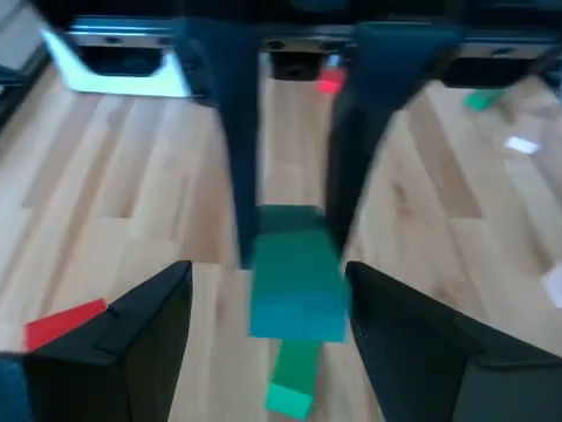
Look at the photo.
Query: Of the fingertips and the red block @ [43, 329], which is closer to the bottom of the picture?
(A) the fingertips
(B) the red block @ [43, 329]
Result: (B)
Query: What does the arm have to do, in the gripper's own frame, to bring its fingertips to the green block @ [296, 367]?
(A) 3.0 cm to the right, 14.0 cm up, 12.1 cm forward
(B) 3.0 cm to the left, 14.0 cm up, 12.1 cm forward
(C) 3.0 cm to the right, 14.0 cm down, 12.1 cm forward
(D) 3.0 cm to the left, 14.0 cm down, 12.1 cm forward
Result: (C)
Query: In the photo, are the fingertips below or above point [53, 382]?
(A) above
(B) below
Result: (A)
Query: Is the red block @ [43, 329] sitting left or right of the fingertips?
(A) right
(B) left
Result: (B)
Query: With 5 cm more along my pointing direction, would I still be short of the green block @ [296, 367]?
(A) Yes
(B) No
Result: (A)
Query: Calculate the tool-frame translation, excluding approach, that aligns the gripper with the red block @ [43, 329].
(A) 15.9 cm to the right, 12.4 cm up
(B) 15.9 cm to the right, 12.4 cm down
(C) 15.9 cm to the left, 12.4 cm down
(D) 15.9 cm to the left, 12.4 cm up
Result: (C)
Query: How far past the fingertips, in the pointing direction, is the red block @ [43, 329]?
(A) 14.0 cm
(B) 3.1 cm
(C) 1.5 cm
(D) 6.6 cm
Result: (A)
